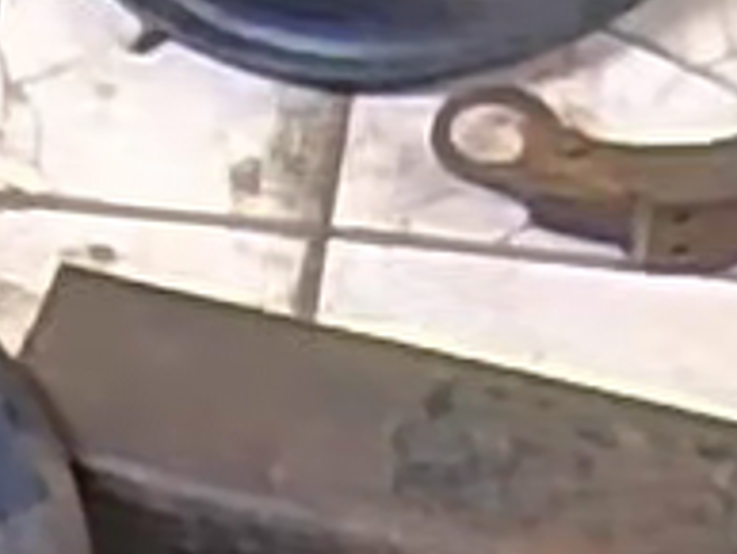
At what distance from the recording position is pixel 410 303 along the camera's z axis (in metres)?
0.88

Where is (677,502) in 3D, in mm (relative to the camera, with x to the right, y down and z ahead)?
(76, 55, 645)

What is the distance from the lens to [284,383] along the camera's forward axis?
65.7 cm

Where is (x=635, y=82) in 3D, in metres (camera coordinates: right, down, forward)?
(0.095, -0.069, 0.933)

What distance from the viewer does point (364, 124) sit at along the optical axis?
3.005 ft

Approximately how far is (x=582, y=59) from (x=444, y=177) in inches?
2.71

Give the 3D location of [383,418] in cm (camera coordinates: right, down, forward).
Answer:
(0.4, 3.5, 65.4)

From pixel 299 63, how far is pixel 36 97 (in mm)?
94

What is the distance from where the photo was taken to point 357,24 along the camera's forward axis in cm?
91.9

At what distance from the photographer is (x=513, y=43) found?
0.92 m

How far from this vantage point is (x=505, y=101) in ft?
2.95

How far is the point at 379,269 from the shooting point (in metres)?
0.89

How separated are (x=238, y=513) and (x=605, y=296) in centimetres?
28.0

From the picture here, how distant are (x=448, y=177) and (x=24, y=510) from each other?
1.022 ft

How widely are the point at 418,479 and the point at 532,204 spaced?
24.0 centimetres

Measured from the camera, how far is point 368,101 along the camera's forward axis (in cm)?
92.4

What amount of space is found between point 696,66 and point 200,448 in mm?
354

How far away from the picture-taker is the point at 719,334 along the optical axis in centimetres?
87.4
